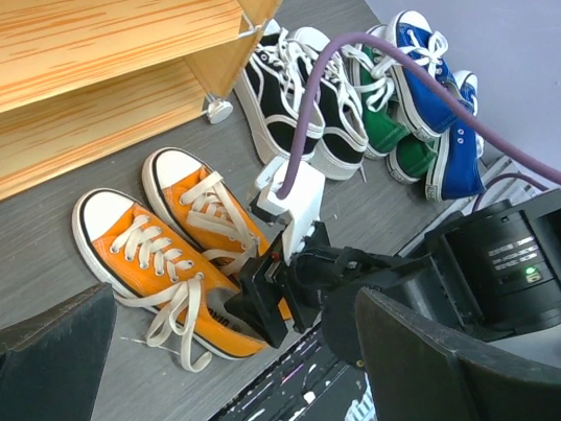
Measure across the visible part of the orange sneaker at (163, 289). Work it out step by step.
Real size ≈ 22.9 cm
Edge pixels: (74, 210), (239, 357)
Size in the image = √((239 − 74)² + (357 − 210)²) = 221 px
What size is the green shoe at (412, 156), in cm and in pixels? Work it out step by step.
Real size ≈ 6.7 cm
Edge pixels: (394, 178), (425, 143)
Size in the image = √((425 − 394)² + (178 − 143)²) = 47 px
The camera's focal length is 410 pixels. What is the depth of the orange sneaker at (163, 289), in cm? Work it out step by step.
Depth = focal length × real size ÷ size in the image = 410 × 22.9 ÷ 221 = 42.5 cm
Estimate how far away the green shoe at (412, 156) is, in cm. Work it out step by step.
Depth = focal length × real size ÷ size in the image = 410 × 6.7 ÷ 47 = 58.4 cm
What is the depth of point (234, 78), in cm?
48.4
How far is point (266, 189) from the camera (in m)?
0.303
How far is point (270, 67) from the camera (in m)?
0.538
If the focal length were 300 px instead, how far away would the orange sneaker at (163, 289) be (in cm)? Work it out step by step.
Depth = focal length × real size ÷ size in the image = 300 × 22.9 ÷ 221 = 31.1 cm
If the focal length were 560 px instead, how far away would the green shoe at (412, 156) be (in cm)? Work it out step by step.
Depth = focal length × real size ÷ size in the image = 560 × 6.7 ÷ 47 = 79.8 cm
